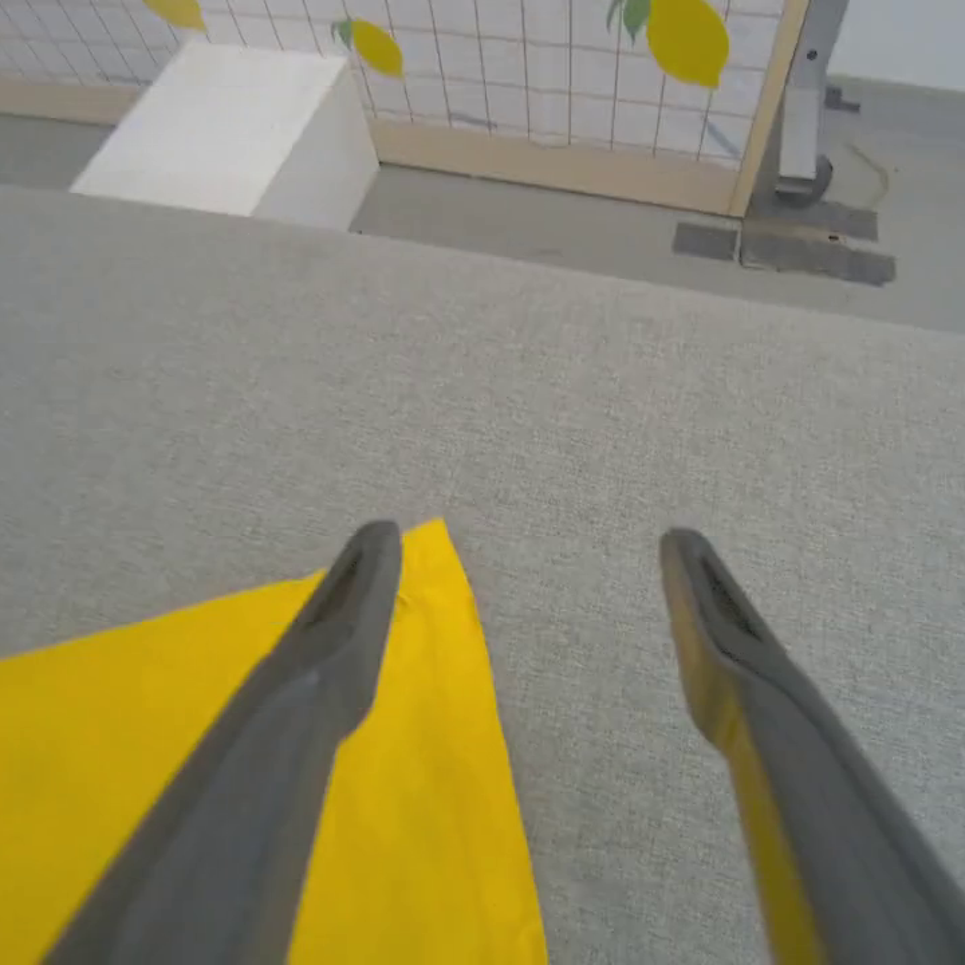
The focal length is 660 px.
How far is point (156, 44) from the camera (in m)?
0.810
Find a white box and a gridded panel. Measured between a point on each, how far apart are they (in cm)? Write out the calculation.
White box: pixel (237, 127), depth ~ 72.2 cm
Gridded panel: pixel (519, 69), depth ~ 71.3 cm
Offset across the image ~ 31.7 cm
Depth offset = 72.2 - 71.3 = 0.9 cm
Straight-line distance = sqrt(offset across the image**2 + depth offset**2) = sqrt(31.7**2 + 0.9**2) = 31.7 cm
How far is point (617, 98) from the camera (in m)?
0.711
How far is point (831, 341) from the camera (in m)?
0.293
